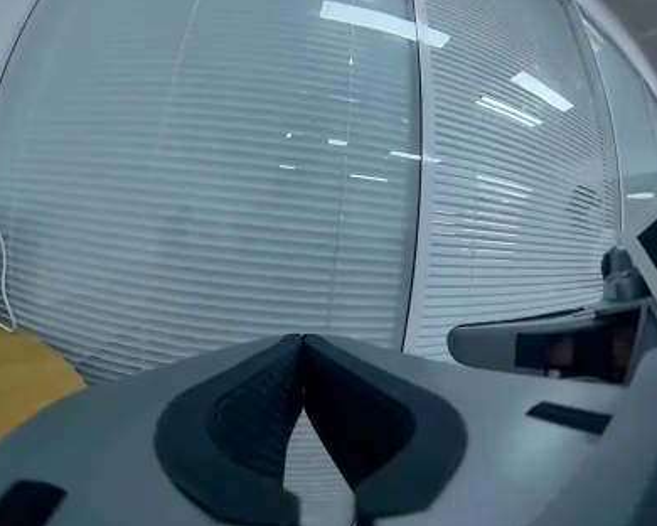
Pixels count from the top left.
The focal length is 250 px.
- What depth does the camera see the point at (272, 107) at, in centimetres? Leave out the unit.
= 37.7
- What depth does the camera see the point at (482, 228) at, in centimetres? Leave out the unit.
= 50.5
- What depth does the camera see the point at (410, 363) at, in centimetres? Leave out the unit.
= 8.6
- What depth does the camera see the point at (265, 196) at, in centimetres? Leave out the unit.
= 39.6
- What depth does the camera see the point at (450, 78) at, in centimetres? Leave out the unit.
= 44.5
